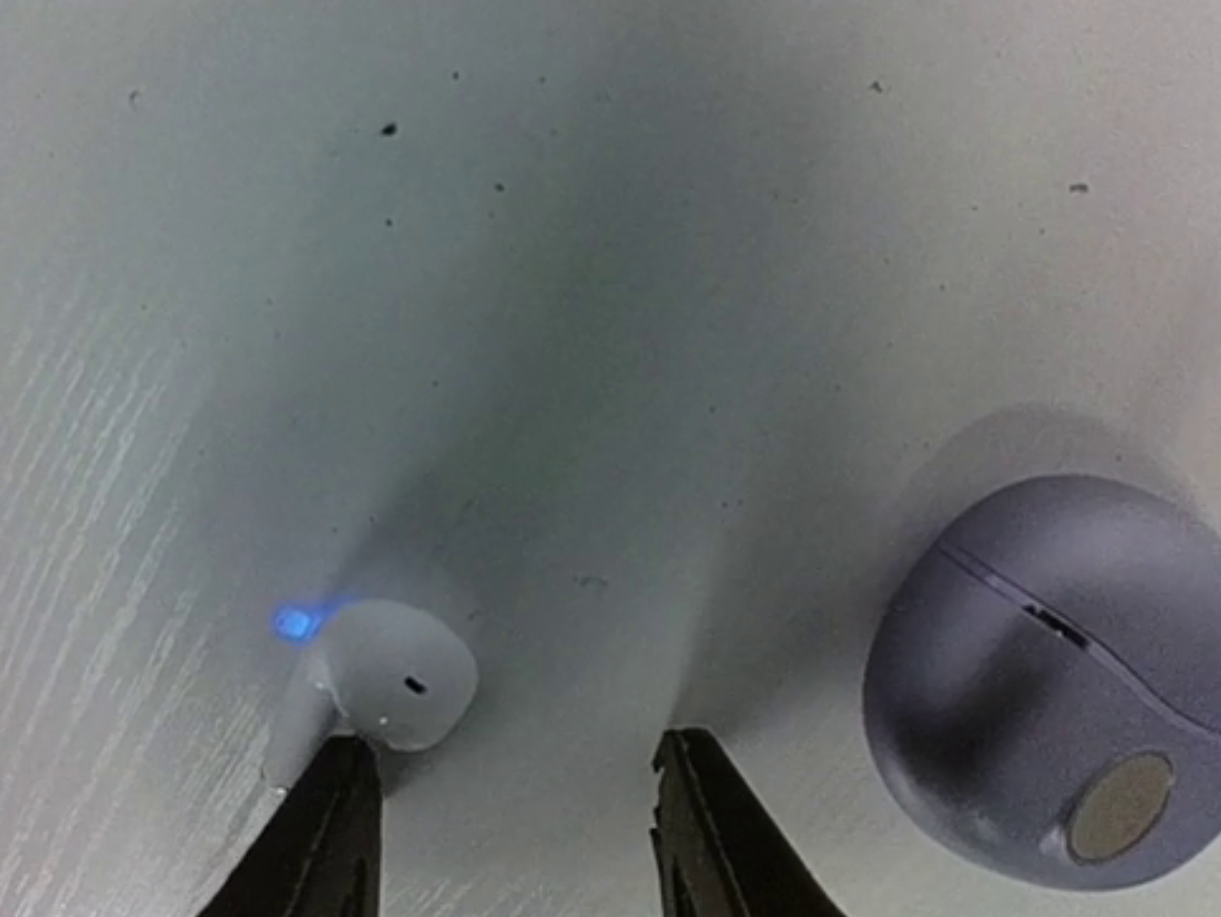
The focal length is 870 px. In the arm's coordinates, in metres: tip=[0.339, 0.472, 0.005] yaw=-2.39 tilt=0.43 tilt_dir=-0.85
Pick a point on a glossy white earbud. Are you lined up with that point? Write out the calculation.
Glossy white earbud: at (396, 675)
Going straight down, the gripper lands at: (518, 764)
Error right in the picture: about -0.014 m
Error up in the picture: about 0.013 m
Picture right, in the arm's axes = (cos(yaw), sin(yaw)) = (cos(-2.39), sin(-2.39)) = (-0.731, -0.683)
Picture up, in the arm's axes = (-sin(yaw), cos(yaw)) = (0.683, -0.731)
Move = error right * picture right + error up * picture up = -0.014 * (-0.731, -0.683) + 0.013 * (0.683, -0.731) = (0.019, 0.000) m
New position = tip + move = (0.339, 0.472) + (0.019, 0.000) = (0.358, 0.472) m
Length of the move = sqrt(0.019^2 + 0.000^2) = 0.019 m
Lined up (within 0.02 m)? 0.019 < 0.02, so yes
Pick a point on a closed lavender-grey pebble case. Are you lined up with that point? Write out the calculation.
Closed lavender-grey pebble case: at (1075, 675)
Going straight down, the gripper lands at: (518, 764)
Error right in the picture: about 0.055 m
Error up in the picture: about 0.018 m
Picture right, in the arm's axes = (cos(yaw), sin(yaw)) = (cos(-2.39), sin(-2.39)) = (-0.731, -0.683)
Picture up, in the arm's axes = (-sin(yaw), cos(yaw)) = (0.683, -0.731)
Move = error right * picture right + error up * picture up = 0.055 * (-0.731, -0.683) + 0.018 * (0.683, -0.731) = (-0.028, -0.051) m
New position = tip + move = (0.339, 0.472) + (-0.028, -0.051) = (0.311, 0.421) m
Length of the move = sqrt((-0.028)^2 + (-0.051)^2) = 0.058 m
Lined up (within 0.02 m)? 0.058 >= 0.02, so no
